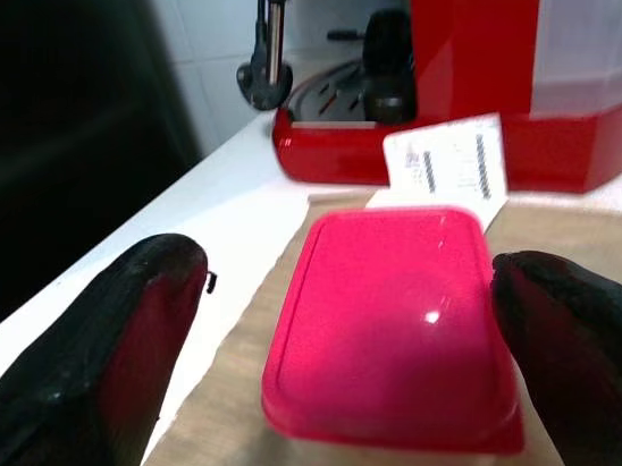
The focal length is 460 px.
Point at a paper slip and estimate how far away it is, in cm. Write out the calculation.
Location: (447, 159)
Endpoints: (384, 151), (505, 176)
Apparent size = √((505 − 384)² + (176 − 151)²) = 124 px
Actual size ≈ 7.5 cm
Distance from the camera = focal length × actual size ÷ apparent size = 460 × 7.5 ÷ 124 = 27.8 cm
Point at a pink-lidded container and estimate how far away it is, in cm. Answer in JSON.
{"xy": [396, 322], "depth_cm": 12.5}
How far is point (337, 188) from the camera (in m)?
0.331
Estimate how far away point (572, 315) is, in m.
0.073
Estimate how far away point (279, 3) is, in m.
0.303
